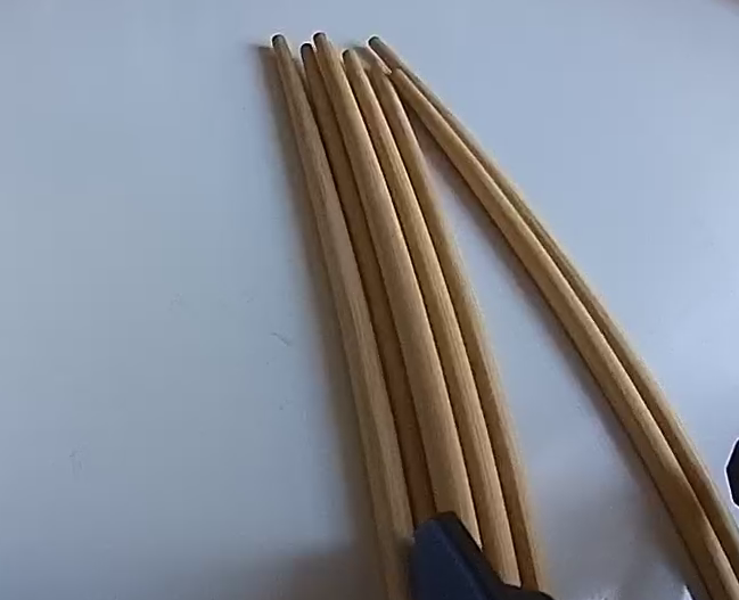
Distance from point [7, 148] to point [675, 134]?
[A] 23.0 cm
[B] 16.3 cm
[A]
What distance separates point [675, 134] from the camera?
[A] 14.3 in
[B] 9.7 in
[B]
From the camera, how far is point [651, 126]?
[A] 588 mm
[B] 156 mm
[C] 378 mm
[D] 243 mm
[D]
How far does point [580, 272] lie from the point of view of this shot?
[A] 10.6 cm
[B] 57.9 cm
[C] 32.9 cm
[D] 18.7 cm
[D]
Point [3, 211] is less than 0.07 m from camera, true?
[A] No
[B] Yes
[A]
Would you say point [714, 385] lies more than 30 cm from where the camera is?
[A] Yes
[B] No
[B]
